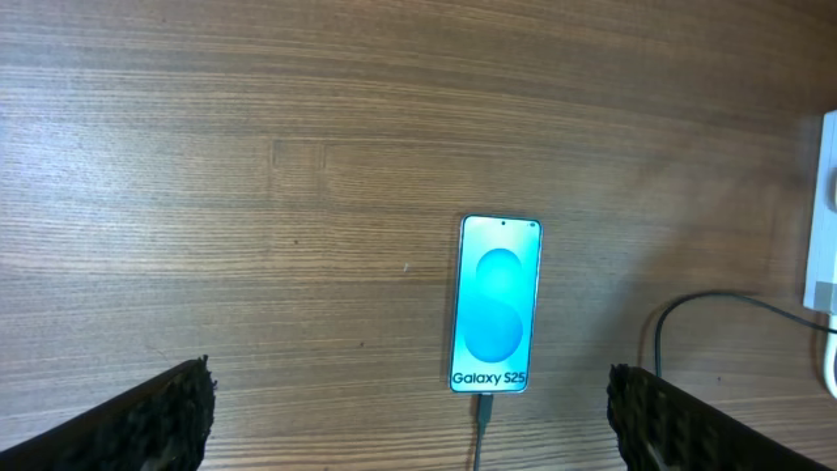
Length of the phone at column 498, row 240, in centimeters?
Approx. 14.5 cm

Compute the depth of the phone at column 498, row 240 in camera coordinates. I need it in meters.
Approx. 0.346 m

